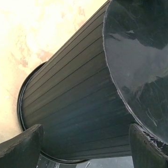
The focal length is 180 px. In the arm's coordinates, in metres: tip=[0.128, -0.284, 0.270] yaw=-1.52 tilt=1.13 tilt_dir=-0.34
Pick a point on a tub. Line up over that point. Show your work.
Tub: pixel (79, 100)
Spot straight below the gripper: (6, 127)
Offset right in the image ≈ 0.014 m
Offset up in the image ≈ 0.027 m
Image right, in the arm's axes = (cos(yaw), sin(yaw)) = (cos(-1.52), sin(-1.52)) = (0.051, -0.999)
Image up, in the arm's axes = (-sin(yaw), cos(yaw)) = (0.999, 0.051)
Move = offset right × image right + offset up × image up = 0.014 × (0.051, -0.999) + 0.027 × (0.999, 0.051) = (0.028, -0.013) m
Goal = tip + move = (0.128, -0.284) + (0.028, -0.013) = (0.156, -0.297) m
Distance to move = √(0.028² + (-0.013)²) = 0.031 m
Lined up to begin with (within 0.02 m)? 0.031 ≥ 0.02, so no
